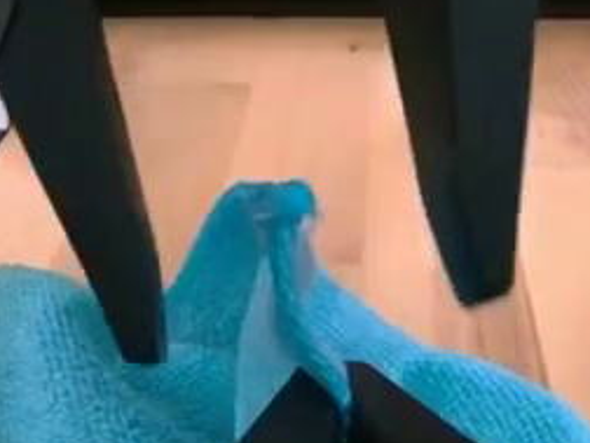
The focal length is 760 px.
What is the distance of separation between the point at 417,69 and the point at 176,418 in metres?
0.091

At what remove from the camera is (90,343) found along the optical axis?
0.556 feet

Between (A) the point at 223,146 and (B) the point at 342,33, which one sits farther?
(B) the point at 342,33

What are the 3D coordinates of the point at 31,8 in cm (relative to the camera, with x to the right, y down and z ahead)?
(-3.2, -2.6, 9.1)

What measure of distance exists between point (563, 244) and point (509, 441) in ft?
0.341

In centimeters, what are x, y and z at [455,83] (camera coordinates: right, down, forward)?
(1.9, -1.7, 9.4)

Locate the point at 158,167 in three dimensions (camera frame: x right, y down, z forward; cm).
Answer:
(-4.9, -1.9, 26.8)

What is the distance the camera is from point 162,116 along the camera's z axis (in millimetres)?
298

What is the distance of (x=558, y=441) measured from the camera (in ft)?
0.469

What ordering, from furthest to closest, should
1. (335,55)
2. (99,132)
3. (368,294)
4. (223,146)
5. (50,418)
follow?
(335,55), (223,146), (368,294), (50,418), (99,132)

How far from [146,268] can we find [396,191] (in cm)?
17.0

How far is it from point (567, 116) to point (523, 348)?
12.8cm

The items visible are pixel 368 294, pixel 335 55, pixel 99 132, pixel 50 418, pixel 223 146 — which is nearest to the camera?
pixel 99 132

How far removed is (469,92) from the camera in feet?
0.309

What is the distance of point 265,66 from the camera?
0.333m

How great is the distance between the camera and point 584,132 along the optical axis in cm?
28.1

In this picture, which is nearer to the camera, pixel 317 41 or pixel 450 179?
pixel 450 179

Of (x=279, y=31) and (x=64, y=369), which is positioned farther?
(x=279, y=31)

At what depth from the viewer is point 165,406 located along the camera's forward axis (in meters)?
0.161

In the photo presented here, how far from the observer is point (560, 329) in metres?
0.202

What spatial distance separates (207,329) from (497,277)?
0.087m

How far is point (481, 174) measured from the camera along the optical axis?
0.309ft

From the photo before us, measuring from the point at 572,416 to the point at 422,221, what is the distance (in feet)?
0.329
